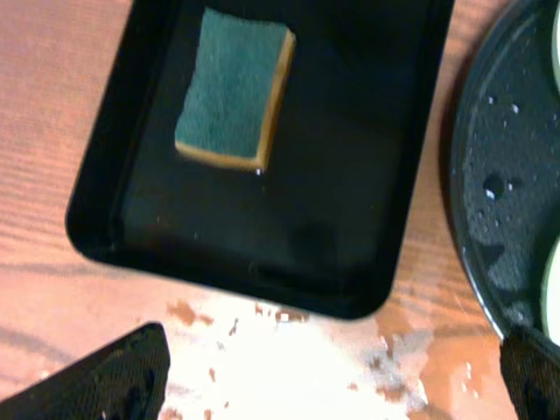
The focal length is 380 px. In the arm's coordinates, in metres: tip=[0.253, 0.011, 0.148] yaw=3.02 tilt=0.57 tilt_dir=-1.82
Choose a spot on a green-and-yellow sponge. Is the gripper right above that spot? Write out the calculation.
Green-and-yellow sponge: at (236, 86)
Spot straight below the gripper: (313, 286)
Gap right in the image ≈ -0.051 m
Gap up in the image ≈ 0.123 m
Image right, in the arm's axes = (cos(yaw), sin(yaw)) = (cos(3.02), sin(3.02)) = (-0.993, 0.121)
Image up, in the arm's axes = (-sin(yaw), cos(yaw)) = (-0.121, -0.993)
Move = gap right * image right + gap up * image up = -0.051 * (-0.993, 0.121) + 0.123 * (-0.121, -0.993) = (0.036, -0.128) m
New position = tip + move = (0.253, 0.011) + (0.036, -0.128) = (0.289, -0.117) m
Length of the move = sqrt(0.036^2 + (-0.128)^2) = 0.133 m
Lined up (within 0.02 m)? 0.133 >= 0.02, so no
